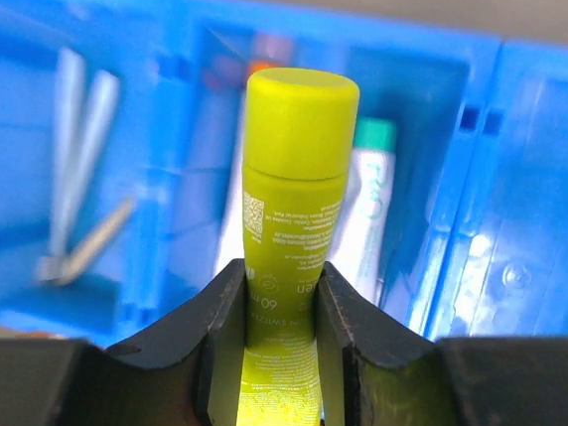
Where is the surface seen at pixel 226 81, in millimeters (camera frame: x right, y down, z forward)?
(-36, -83, 272)

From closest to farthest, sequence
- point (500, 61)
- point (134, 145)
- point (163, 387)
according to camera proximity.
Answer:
point (163, 387)
point (500, 61)
point (134, 145)

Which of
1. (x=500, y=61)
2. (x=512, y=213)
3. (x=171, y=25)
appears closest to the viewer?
(x=500, y=61)

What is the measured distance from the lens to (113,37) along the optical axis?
0.32 meters

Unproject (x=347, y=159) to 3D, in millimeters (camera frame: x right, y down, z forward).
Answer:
(16, -14, 109)

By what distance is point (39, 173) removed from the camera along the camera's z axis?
34.0cm

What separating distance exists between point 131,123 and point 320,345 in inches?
11.22

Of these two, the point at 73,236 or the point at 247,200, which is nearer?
the point at 247,200

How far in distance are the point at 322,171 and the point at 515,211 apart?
0.814ft

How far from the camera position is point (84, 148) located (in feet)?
1.12

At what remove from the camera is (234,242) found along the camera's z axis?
32.2 centimetres

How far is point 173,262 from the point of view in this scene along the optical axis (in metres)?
0.25

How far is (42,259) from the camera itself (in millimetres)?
358

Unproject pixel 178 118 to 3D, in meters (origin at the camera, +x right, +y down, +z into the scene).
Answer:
(-0.054, -0.048, 0.219)

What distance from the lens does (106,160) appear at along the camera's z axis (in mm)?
348

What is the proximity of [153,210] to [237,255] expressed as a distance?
4.19 inches

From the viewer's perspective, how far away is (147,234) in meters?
0.23

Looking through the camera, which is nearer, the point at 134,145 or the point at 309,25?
the point at 309,25

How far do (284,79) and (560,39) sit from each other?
273 millimetres

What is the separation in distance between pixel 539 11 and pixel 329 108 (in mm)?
269

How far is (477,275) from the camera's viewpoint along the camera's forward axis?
1.014 ft

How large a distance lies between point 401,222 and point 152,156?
16.3 centimetres

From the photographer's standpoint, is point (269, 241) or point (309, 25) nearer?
point (269, 241)
